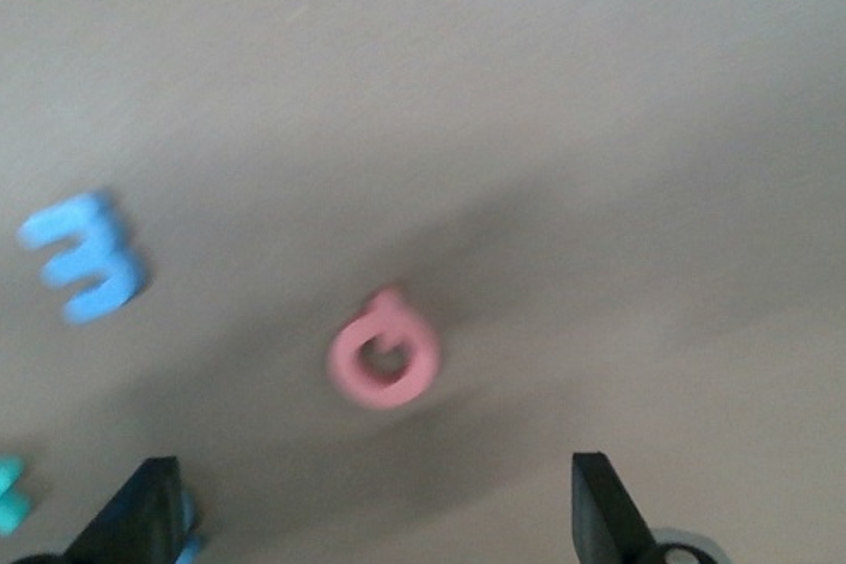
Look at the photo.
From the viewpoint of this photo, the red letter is 0.22 meters away.
